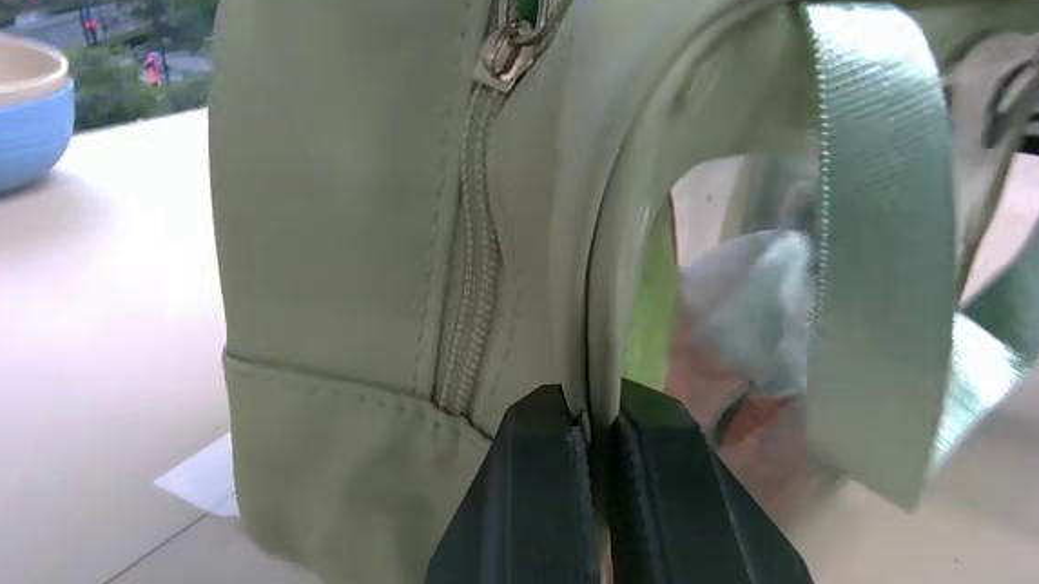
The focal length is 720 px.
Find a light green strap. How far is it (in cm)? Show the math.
Position in the image: (893, 223)
Edge pixels: (818, 254), (954, 252)
Size in the image = √((954 − 818)² + (254 − 252)²) = 136 px
Actual size ≈ 1.6 cm
Depth = focal length × actual size / size in the image = 720 × 1.6 / 136 = 8.5 cm
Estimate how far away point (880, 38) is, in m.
0.085
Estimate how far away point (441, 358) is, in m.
0.125
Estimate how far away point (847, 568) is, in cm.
19.5
